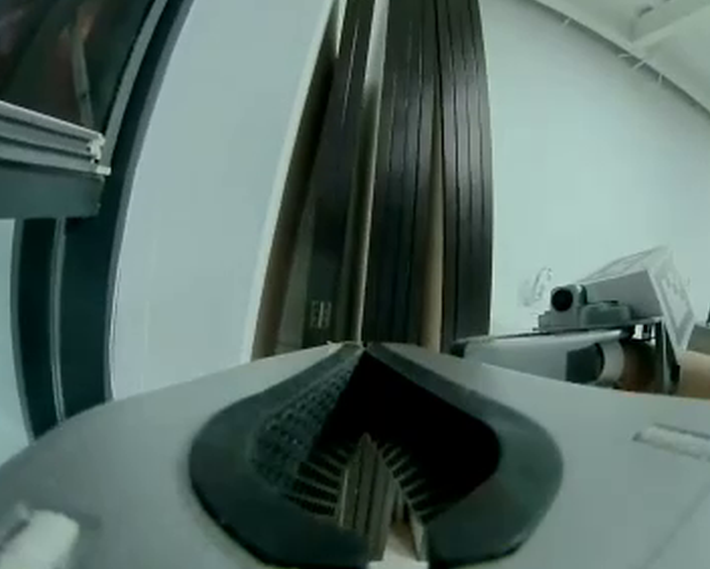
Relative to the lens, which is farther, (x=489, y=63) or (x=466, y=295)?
(x=489, y=63)

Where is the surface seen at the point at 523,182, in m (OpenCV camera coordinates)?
(0.945, -0.525, 1.494)

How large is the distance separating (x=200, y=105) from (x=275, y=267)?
309mm

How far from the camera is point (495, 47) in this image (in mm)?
1305

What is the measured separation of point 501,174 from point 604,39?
4.836 ft

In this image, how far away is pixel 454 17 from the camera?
533 mm

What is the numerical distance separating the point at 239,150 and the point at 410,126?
1.212 ft

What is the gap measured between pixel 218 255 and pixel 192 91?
0.280 meters

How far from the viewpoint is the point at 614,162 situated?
1525mm

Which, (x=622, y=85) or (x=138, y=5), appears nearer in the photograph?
(x=138, y=5)

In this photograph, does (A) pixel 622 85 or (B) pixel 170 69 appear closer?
(B) pixel 170 69

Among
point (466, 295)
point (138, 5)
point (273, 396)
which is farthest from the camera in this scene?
point (466, 295)

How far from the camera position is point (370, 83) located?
0.540 m

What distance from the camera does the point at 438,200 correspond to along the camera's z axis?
63.2 cm

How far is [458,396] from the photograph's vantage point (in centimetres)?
7.9

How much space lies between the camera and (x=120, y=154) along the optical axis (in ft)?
1.267

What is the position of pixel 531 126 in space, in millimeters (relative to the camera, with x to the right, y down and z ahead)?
(1029, -854, 1428)

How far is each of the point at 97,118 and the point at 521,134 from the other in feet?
6.014

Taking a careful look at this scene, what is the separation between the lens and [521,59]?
52.47 inches

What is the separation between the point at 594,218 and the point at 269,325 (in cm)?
197.4

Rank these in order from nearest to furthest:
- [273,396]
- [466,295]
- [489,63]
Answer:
[273,396] < [466,295] < [489,63]

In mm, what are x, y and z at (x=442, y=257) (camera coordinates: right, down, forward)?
(193, -55, 657)

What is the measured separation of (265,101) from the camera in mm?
415
